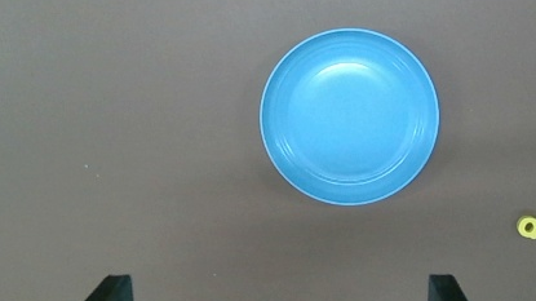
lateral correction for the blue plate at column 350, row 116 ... 5.1 centimeters to the right
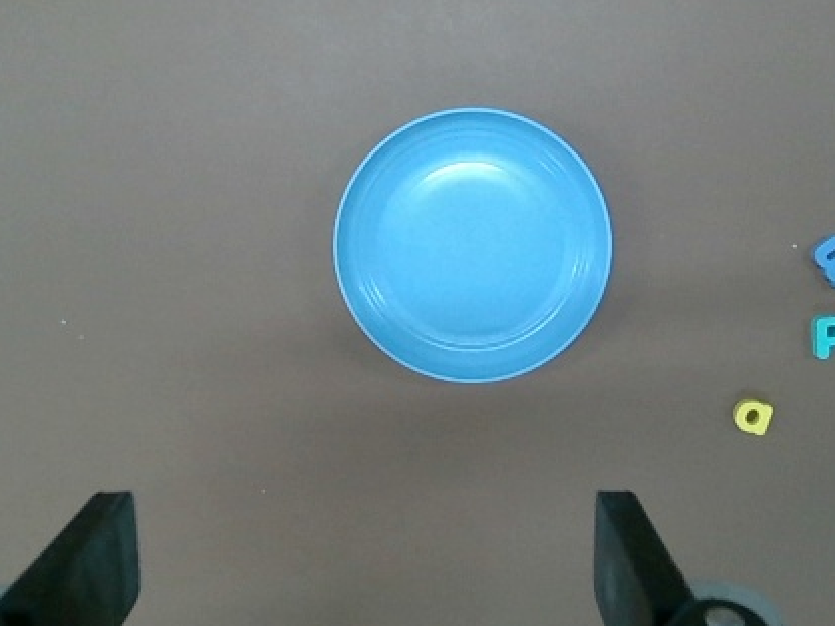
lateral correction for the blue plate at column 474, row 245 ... 5.1 centimeters to the right
